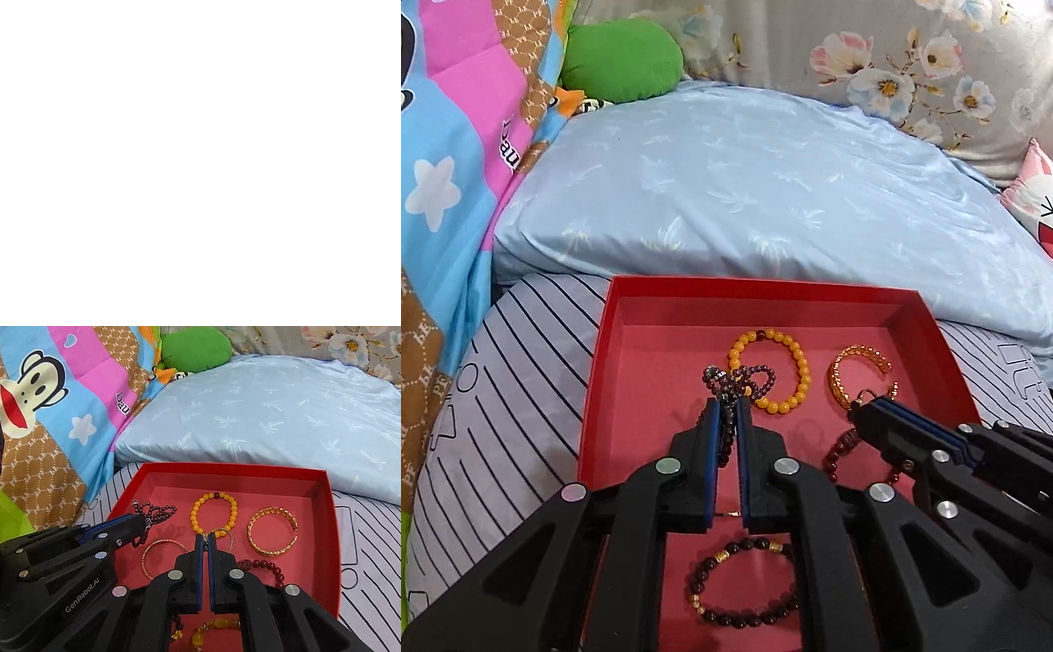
Input: Camera-to-red box at (325, 503) range, in inches? Roughly is fine. Format: JSON
Output: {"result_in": 6}
Input: Camera-to-spot at pixel (289, 367) range, in inches? Roughly is fine. Format: JSON
Output: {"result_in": 21}
Input: Camera-to-spot at pixel (104, 556) range, in inches? Roughly is fine. Format: JSON
Output: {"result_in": 3}
Input: Camera-to-spot at pixel (120, 424) range, in inches? Roughly is fine. Format: JSON
Output: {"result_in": 15}
Input: Camera-to-spot at pixel (332, 452) range, in inches? Roughly is fine. Format: JSON
Output: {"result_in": 8}
